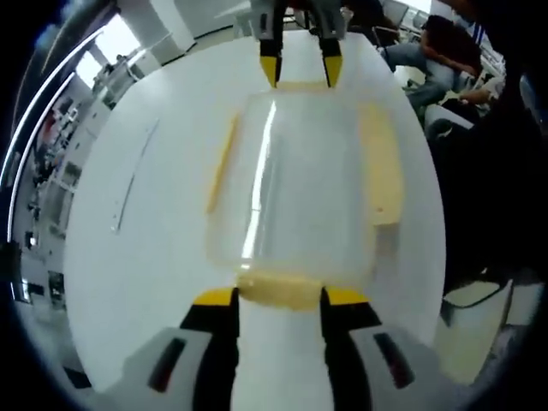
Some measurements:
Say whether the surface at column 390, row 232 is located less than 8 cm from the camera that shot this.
no

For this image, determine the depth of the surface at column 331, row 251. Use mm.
195 mm or so.

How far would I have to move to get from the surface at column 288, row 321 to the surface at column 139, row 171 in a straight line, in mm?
Approximately 398 mm.

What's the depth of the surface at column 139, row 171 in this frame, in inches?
12.0 in.

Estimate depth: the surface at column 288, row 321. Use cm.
Depth: 17.7 cm.

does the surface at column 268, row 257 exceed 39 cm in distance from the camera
no

